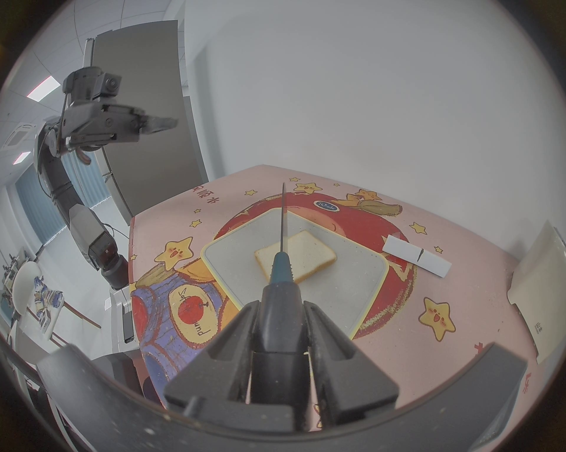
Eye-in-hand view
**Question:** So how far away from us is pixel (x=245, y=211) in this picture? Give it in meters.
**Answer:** around 0.352 m

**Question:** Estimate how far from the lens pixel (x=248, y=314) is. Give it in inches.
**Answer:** around 2.8 in

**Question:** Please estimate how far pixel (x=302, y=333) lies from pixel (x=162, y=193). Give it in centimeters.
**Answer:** around 96.5 cm

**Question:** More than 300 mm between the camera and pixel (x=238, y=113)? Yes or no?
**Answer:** yes

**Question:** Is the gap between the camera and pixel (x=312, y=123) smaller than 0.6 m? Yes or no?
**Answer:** yes

